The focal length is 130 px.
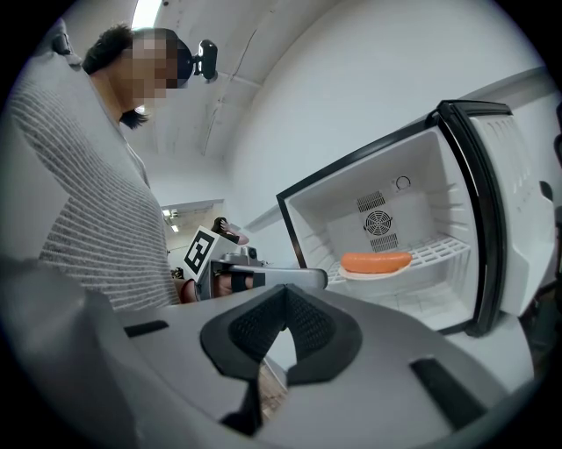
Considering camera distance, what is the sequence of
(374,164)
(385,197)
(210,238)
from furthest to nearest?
(385,197), (374,164), (210,238)

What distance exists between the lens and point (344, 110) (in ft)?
2.484

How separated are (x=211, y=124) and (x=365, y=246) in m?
2.492

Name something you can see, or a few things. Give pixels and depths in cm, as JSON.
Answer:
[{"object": "plate", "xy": [374, 273], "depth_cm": 23.7}]

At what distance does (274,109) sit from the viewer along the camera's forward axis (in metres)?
1.227

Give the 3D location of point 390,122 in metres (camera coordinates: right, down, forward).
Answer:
(0.670, -0.625, 0.582)

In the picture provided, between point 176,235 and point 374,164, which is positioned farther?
point 176,235

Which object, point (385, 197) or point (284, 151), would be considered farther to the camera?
point (284, 151)

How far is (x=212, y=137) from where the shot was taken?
1.921 metres

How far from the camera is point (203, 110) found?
1.523 meters

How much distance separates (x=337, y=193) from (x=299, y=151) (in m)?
0.939

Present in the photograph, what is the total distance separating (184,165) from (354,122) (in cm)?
270.6

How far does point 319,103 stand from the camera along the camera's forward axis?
872mm

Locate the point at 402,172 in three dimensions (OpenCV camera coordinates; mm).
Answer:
(362, -150, 311)

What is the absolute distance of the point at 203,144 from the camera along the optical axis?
2087mm

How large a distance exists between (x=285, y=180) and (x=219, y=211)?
2123 mm

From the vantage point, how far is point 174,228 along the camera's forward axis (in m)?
3.333

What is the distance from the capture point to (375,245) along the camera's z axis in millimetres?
391
